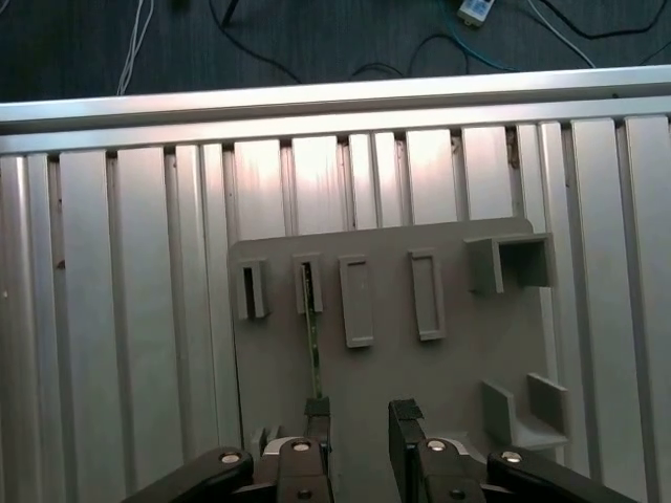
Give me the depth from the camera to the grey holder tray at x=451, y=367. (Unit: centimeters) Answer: Around 27.7cm.
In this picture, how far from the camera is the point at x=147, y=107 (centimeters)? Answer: Around 28.3cm.
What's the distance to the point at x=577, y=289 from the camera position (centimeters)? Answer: I'd estimate 28.9cm.
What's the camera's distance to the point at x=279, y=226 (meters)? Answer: 0.284m from the camera.
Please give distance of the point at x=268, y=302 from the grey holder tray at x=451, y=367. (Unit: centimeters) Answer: Around 12.9cm, point to point.
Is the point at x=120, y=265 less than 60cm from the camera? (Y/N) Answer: Y
